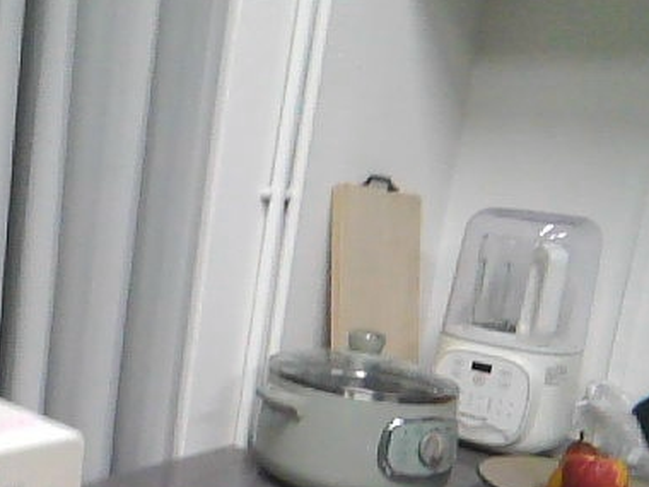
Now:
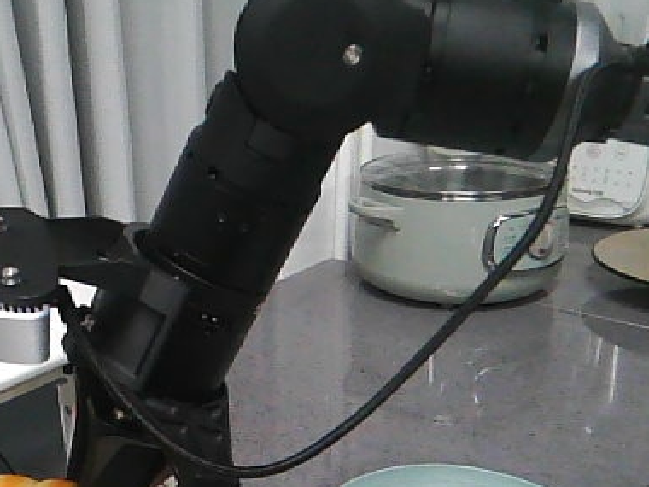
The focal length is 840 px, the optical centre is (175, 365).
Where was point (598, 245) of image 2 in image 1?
[483, 464]
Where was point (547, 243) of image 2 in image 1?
[437, 452]
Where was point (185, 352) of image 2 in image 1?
moved
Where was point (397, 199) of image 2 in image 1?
[301, 388]
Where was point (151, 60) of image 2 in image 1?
[86, 224]
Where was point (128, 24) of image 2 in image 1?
[70, 187]
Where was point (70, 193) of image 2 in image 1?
out of view
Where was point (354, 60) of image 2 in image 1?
moved
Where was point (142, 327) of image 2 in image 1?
moved
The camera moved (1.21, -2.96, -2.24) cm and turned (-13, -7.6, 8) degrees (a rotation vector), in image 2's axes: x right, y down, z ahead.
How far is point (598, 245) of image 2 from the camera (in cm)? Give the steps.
Same point in image 1: (483, 464)
Lens distortion: small
Corrected for the turn = (483, 464) rotated by (13, 7.6, -8) degrees = (617, 218)
Shift in y = 218 - 245 = -27 px
Pixels from centre = 218 - 365 = -147 px
Depth = (focal length * move down - pixels from centre * move ahead) / shift = (840 * (-2.96) - (-147) * (-2.24)) / (-27) = (-2486.4 - 329.28) / (-27) = -2815.68 / (-27) = 104.3 cm
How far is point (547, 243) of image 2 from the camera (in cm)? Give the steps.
Same point in image 1: (437, 452)
Lens distortion: small
Corrected for the turn = (437, 452) rotated by (13, 7.6, -8) degrees = (565, 212)
Shift in y = 212 - 243 = -31 px
Pixels from centre = 212 - 365 = -153 px
Depth = (focal length * move down - pixels from centre * move ahead) / shift = (840 * (-2.96) - (-153) * (-2.24)) / (-31) = (-2486.4 - 342.72) / (-31) = -2829.12 / (-31) = 91.3 cm
